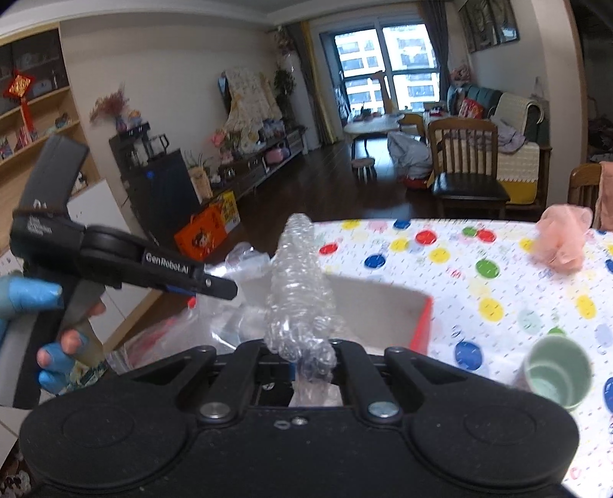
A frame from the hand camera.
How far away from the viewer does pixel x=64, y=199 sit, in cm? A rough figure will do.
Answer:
Pixel x=64, y=199 appears at a camera distance of 14 centimetres.
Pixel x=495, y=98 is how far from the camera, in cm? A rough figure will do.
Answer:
Pixel x=495, y=98 is at a depth of 189 centimetres.
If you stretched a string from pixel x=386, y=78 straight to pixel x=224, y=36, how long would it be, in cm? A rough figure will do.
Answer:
The segment joining pixel x=386, y=78 and pixel x=224, y=36 has a length of 268 centimetres.
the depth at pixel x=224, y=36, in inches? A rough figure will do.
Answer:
Relative to the camera, pixel x=224, y=36 sits at a depth of 112 inches.
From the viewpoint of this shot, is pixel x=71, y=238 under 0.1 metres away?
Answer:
no
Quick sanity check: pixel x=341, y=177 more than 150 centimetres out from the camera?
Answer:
yes
